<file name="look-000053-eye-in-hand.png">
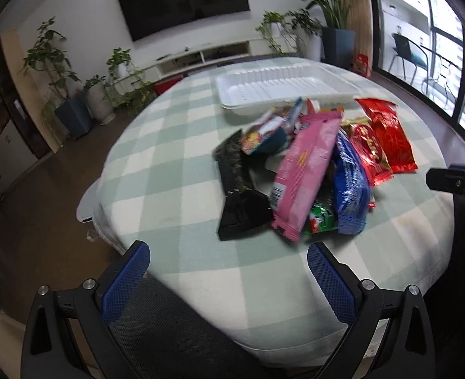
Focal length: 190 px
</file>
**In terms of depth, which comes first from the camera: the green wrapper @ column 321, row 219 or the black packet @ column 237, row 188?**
The green wrapper.

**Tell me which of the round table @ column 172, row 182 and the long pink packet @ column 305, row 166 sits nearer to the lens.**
The long pink packet.

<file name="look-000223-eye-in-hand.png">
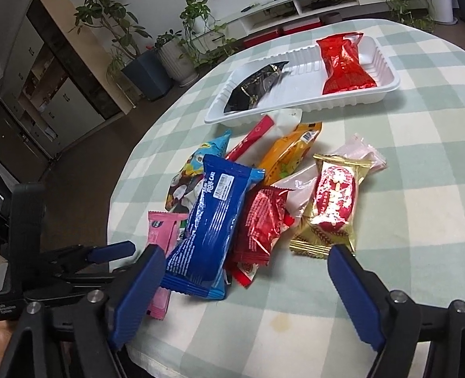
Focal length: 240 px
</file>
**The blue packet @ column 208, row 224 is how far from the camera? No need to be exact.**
Approx. 18 centimetres.

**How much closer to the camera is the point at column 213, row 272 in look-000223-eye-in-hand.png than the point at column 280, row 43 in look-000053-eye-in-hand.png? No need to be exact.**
134 centimetres.

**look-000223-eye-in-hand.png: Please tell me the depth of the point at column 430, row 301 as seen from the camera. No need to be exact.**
Approx. 11 centimetres.

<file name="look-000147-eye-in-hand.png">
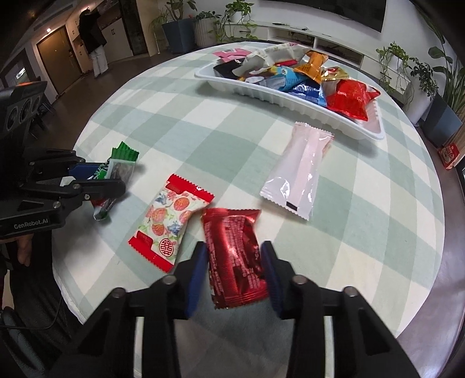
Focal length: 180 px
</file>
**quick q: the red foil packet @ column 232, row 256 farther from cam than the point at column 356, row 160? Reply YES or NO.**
NO.

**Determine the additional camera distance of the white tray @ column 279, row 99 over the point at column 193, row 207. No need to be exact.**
Approx. 6 centimetres.

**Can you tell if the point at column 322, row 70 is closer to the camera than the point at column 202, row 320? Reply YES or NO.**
NO.

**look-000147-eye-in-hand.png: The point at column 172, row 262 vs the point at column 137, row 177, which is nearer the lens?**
The point at column 172, row 262.

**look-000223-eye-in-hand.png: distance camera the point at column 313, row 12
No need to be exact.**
Approx. 148 centimetres.

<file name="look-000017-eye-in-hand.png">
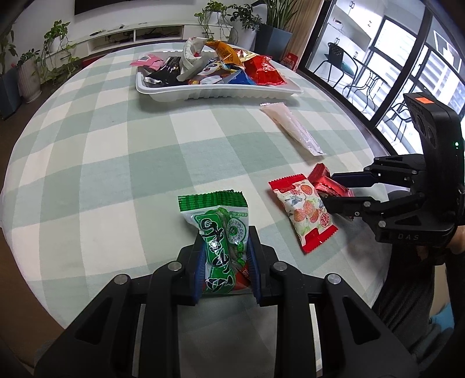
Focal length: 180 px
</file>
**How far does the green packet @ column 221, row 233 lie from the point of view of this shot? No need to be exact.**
Approx. 11 centimetres.

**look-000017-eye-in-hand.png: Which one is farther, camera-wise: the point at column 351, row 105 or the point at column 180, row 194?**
The point at column 351, row 105.

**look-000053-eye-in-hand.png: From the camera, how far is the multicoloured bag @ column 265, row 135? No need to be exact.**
Approx. 17 centimetres.

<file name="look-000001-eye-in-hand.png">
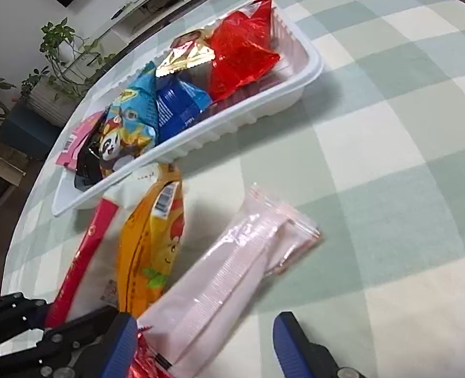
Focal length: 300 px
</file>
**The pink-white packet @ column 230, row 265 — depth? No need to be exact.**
Approx. 14 centimetres.

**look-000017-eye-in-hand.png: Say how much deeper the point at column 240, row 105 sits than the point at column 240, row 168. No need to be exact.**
Approx. 7 centimetres.

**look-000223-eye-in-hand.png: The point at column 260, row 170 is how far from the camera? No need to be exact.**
Approx. 22 centimetres.

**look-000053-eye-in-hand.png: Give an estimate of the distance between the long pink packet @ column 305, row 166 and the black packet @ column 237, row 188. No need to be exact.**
Approx. 6 centimetres.

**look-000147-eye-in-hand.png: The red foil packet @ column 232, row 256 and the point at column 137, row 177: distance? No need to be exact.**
Approx. 12 centimetres.

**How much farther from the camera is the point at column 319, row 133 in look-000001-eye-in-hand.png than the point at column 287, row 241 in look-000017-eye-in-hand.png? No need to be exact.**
4 centimetres.

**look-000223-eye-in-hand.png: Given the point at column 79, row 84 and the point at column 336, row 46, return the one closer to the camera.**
The point at column 336, row 46.

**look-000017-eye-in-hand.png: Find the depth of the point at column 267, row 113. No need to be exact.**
Approx. 24 centimetres.

